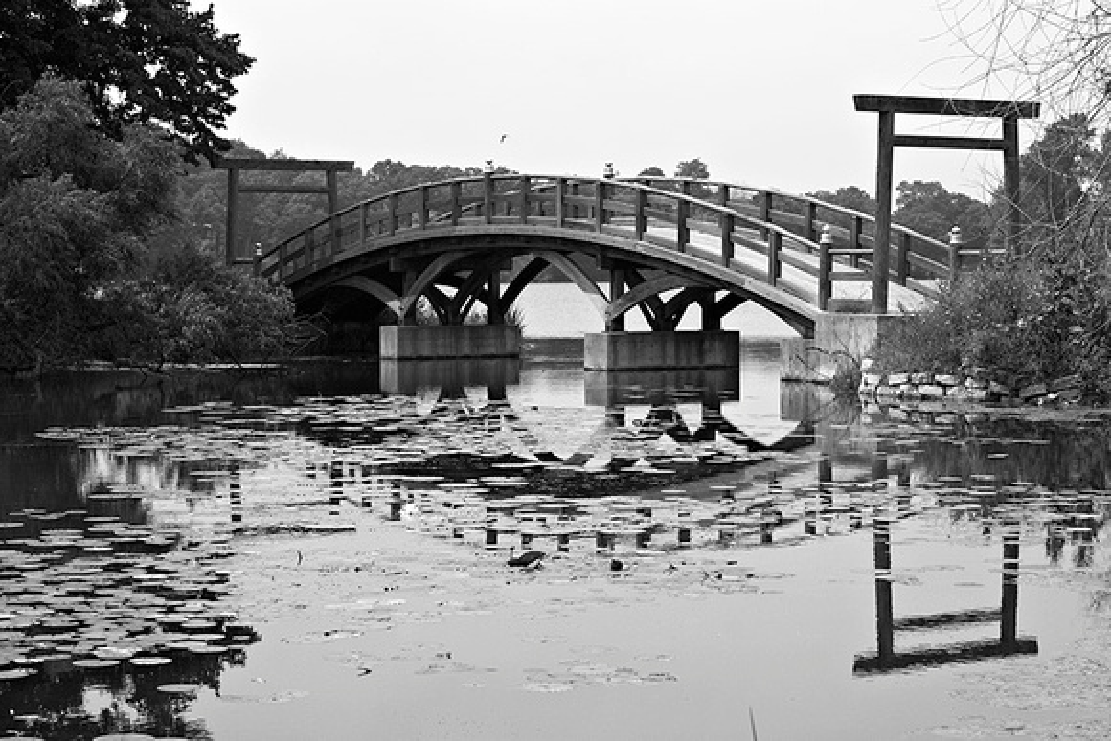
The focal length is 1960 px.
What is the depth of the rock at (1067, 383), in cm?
2068.0
